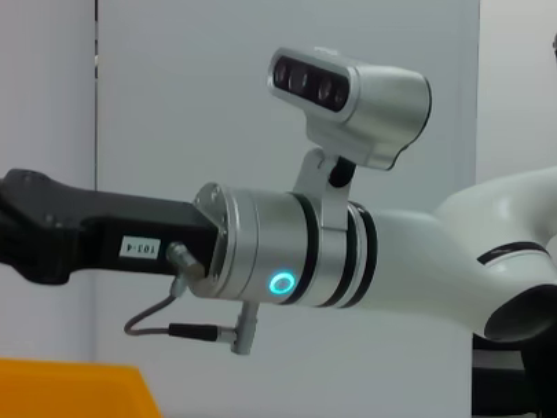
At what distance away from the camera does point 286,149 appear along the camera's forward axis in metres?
0.86

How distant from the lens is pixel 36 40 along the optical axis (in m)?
0.79

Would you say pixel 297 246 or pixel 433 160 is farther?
pixel 433 160

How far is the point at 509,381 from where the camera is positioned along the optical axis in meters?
2.49

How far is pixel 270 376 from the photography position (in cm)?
86.8

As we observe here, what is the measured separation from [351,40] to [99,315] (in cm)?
39.6

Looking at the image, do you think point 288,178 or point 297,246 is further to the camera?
point 288,178

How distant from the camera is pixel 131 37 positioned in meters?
0.89

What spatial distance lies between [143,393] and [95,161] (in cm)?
39.2

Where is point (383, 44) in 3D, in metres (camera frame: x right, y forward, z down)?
(0.103, 0.833, -0.163)

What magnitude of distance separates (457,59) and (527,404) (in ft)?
6.09

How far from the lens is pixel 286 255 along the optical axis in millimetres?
459

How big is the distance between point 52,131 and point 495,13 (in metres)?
2.22

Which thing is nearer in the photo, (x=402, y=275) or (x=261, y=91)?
(x=402, y=275)

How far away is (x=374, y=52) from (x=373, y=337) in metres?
0.28

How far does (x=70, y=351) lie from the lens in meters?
0.87

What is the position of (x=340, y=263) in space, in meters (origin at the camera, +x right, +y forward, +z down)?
(0.035, 0.475, 0.031)

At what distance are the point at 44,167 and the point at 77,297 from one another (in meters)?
0.15

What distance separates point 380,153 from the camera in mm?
455

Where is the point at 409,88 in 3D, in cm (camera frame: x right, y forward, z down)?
(6.9, 44.3, -6.3)

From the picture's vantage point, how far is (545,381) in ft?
4.12
